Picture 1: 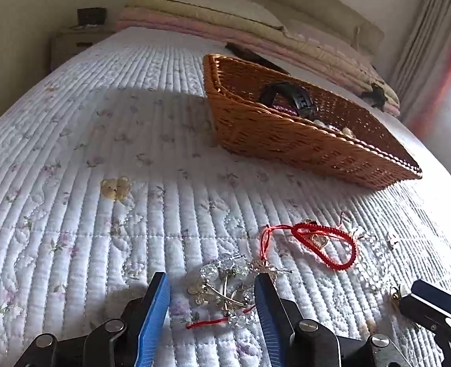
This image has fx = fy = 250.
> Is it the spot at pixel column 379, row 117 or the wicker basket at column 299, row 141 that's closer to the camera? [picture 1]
the wicker basket at column 299, row 141
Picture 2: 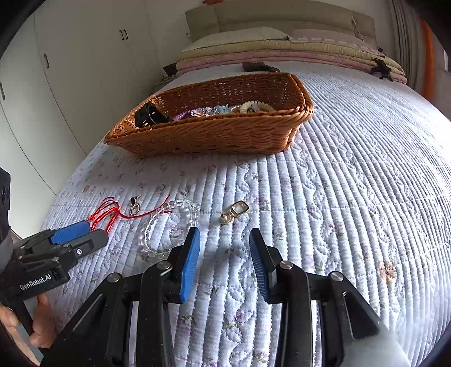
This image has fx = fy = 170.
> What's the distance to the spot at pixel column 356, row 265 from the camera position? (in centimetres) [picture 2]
9.5 centimeters
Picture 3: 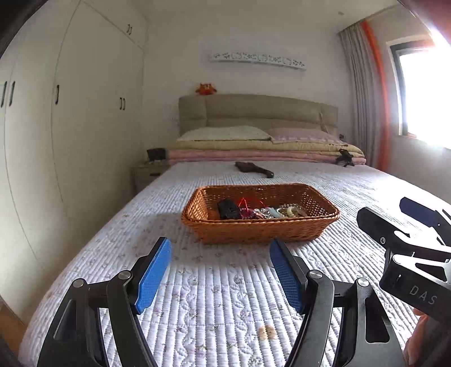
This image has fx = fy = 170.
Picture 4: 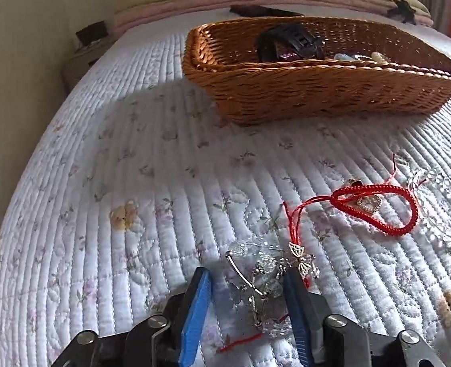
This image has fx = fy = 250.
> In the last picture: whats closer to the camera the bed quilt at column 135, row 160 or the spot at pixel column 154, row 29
the bed quilt at column 135, row 160
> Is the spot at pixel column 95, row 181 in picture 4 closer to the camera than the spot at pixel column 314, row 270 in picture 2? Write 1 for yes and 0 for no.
0
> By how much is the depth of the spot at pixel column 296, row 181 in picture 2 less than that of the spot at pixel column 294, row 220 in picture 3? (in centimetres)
9.6 centimeters
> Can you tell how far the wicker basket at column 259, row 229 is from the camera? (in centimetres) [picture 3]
26.7 centimeters
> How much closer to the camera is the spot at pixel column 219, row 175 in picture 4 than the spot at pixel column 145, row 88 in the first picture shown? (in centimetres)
13.9 centimeters
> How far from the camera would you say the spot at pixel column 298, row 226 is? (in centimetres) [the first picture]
17.4 centimeters
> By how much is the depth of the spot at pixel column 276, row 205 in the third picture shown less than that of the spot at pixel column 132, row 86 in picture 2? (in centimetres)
78.7 centimeters
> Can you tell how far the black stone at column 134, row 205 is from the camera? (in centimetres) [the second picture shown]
18.5 centimeters
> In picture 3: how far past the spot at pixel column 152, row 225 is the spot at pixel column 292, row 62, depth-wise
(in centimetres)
115.2 centimeters
